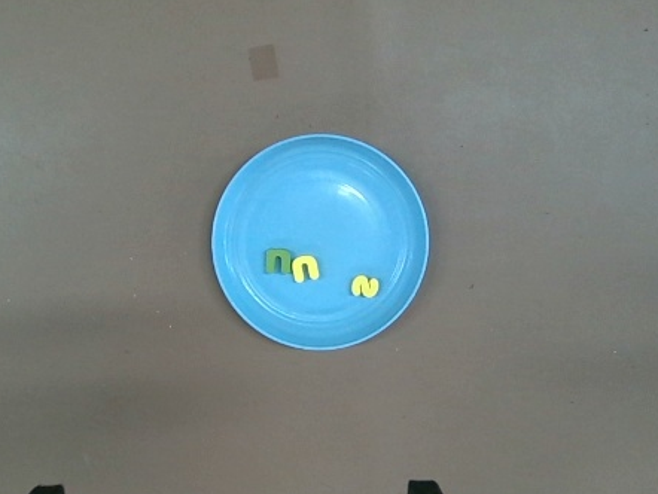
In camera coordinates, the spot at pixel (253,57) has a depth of 0.534 m.
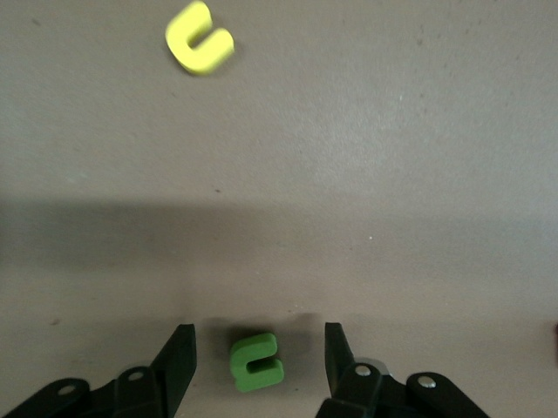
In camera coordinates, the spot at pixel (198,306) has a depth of 0.164 m.
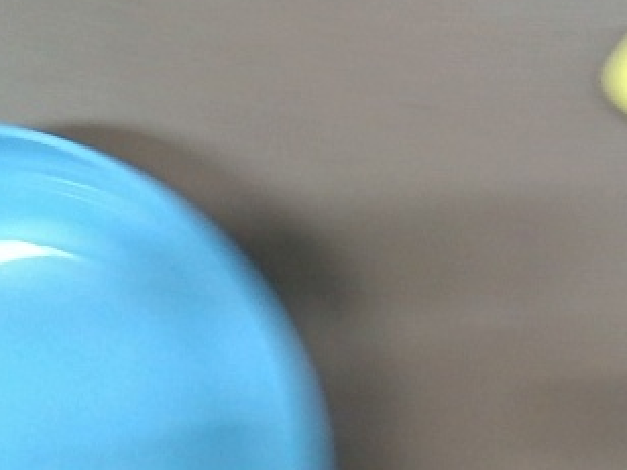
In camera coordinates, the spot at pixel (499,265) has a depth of 0.226 m.
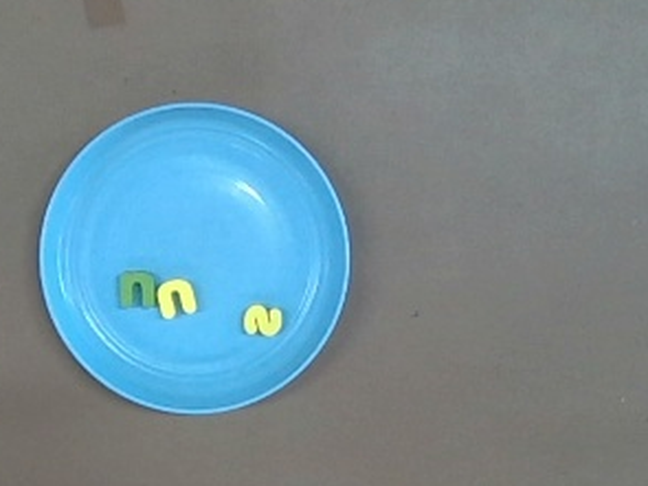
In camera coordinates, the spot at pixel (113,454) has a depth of 0.563 m.
